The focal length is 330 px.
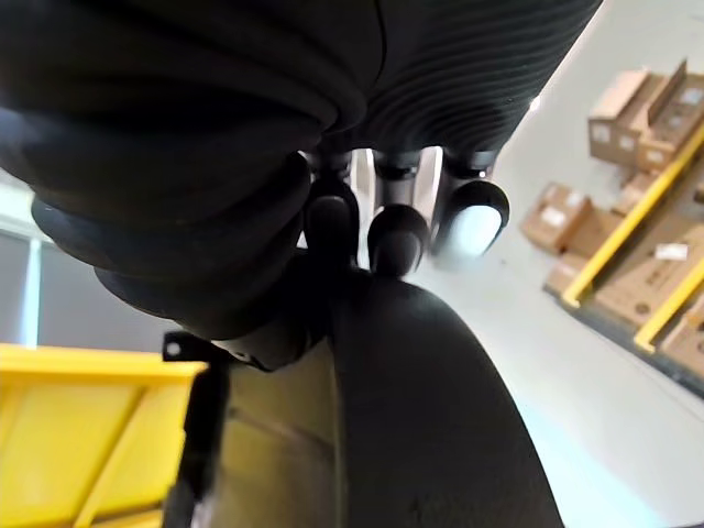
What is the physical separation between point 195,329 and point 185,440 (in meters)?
0.097

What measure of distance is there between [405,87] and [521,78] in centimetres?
2.6

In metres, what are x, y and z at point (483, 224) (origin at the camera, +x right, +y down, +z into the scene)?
(0.044, -0.017, 0.104)

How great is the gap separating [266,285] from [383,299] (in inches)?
1.31

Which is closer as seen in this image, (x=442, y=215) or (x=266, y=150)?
(x=266, y=150)

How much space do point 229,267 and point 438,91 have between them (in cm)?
5.8

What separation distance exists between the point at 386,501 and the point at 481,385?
37mm

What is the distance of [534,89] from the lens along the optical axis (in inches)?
3.13

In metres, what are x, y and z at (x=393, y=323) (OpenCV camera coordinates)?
(0.013, 0.012, 0.090)

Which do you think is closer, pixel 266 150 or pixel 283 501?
pixel 266 150

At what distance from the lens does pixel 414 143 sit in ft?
0.296

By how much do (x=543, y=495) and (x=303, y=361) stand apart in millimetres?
65

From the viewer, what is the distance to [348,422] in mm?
74

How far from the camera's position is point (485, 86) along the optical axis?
0.071 metres

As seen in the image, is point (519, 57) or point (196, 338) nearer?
point (519, 57)

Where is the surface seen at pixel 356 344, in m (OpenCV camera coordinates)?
(0.003, 0.016, 0.084)

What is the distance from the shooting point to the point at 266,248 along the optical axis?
0.240 ft

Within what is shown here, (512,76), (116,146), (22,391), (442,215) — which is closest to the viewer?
(116,146)

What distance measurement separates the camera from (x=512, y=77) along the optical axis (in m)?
0.071

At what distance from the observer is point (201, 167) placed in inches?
2.07

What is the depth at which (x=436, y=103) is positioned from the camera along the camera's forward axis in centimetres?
7.5

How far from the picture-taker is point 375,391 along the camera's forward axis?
0.079 metres

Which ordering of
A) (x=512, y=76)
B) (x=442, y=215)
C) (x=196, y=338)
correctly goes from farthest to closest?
(x=196, y=338), (x=442, y=215), (x=512, y=76)
